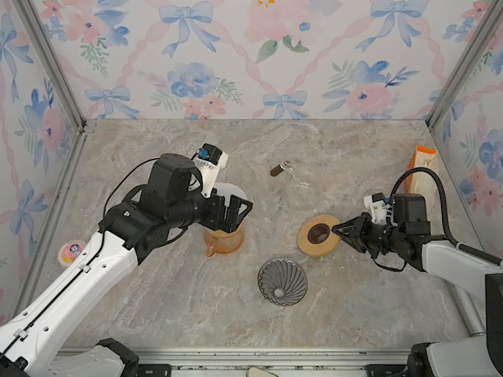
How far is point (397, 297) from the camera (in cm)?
87.2
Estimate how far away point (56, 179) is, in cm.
114.1
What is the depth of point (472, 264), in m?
0.55
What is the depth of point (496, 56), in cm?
98.0
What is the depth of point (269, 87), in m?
1.18
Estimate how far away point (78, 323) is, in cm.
42.2
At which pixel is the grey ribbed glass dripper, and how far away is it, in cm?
(282, 281), 85.8 cm
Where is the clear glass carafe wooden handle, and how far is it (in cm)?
(278, 168), 101.1 cm
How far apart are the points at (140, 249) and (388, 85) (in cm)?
96.1
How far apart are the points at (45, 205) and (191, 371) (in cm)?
62.3
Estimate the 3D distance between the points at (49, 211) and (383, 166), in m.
1.00
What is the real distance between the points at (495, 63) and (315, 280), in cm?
74.7
